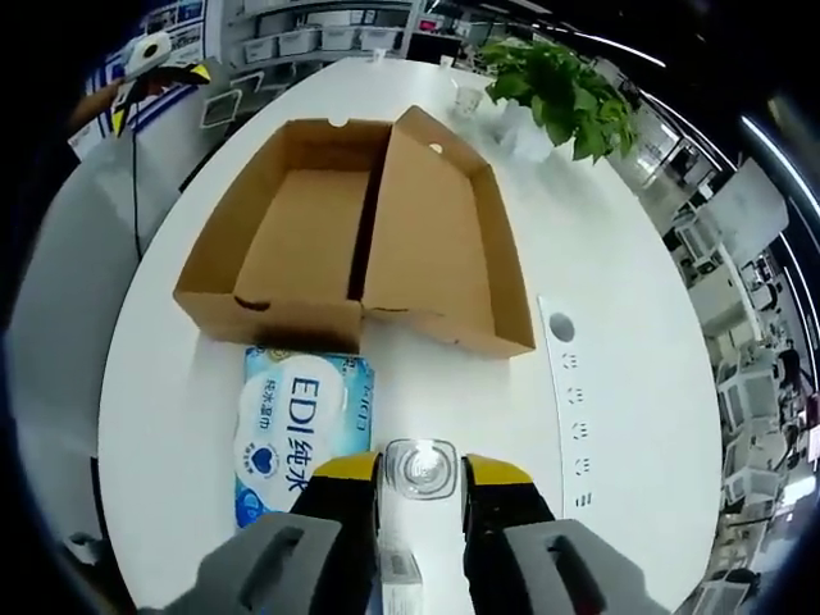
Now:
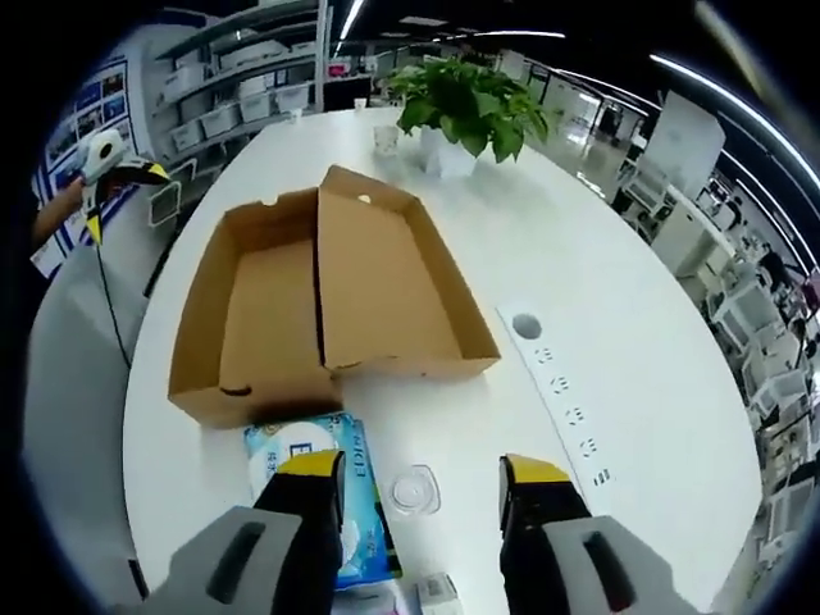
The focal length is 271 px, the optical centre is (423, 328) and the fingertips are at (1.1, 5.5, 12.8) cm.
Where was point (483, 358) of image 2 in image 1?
[517, 344]
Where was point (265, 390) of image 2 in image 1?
[284, 310]
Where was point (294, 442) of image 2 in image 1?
[299, 376]
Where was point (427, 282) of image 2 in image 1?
[478, 250]
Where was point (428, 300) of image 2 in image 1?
[475, 268]
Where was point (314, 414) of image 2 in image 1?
[328, 350]
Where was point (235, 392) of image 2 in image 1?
[249, 305]
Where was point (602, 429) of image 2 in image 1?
[600, 452]
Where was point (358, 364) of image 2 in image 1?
[401, 311]
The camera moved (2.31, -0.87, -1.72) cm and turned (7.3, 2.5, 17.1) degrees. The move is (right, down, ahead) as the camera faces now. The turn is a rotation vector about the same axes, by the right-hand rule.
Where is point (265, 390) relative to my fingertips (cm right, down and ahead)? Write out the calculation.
Same point in image 1: (284, 310)
Lens distortion: too large to triangulate
Depth by eye ≈ 17.5 cm
Right of the camera ≈ -11.8 cm
Down from the camera ≈ 4.6 cm
From the fingertips = (right, down, depth) − fingertips = (-11.8, 4.6, 17.5) − (1.1, 5.5, 12.8) = (-12.9, -0.9, 4.7) cm
Would closing now pinch that exact spot? no
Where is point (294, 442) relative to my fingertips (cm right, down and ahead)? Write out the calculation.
Same point in image 1: (299, 376)
Lens distortion: too large to triangulate
Depth by eye ≈ 17.1 cm
Right of the camera ≈ -9.5 cm
Down from the camera ≈ 8.4 cm
From the fingertips = (right, down, depth) − fingertips = (-9.5, 8.4, 17.1) − (1.1, 5.5, 12.8) = (-10.6, 2.9, 4.3) cm
Would closing now pinch that exact spot? no
